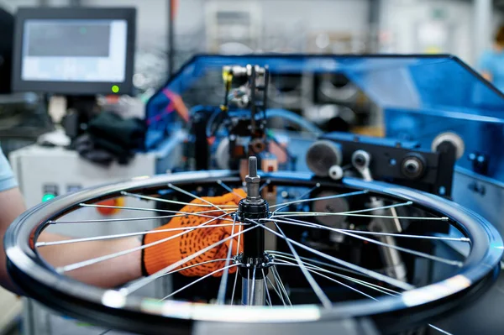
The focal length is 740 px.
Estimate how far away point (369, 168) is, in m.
1.247
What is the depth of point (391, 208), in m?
1.167
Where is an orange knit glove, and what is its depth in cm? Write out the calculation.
Location: (195, 238)
Opposite edges: (143, 270), (245, 196)
Apparent span = sqrt((245 - 143)^2 + (270 - 196)^2) = 126 px
Physical span ≈ 19.0 cm
Distance = focal length * physical span / apparent span = 740 * 19.0 / 126 = 111.6 cm
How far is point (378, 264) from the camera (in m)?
1.283
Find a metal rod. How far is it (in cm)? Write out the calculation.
Location: (124, 235)
Opposite edges: (35, 245), (242, 223)
Apparent span = sqrt((242 - 35)^2 + (245 - 223)^2) = 208 px
Physical span ≈ 26.1 cm
Distance = focal length * physical span / apparent span = 740 * 26.1 / 208 = 92.9 cm
